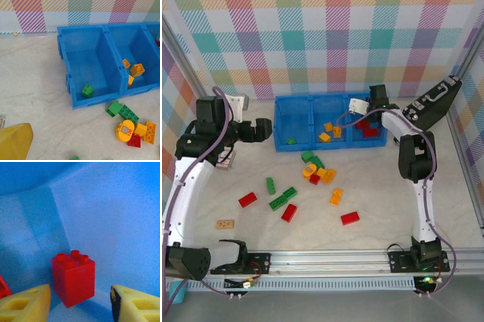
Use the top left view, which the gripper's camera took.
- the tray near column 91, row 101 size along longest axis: 243 mm
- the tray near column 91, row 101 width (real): 150 mm
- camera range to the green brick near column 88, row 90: 409 mm
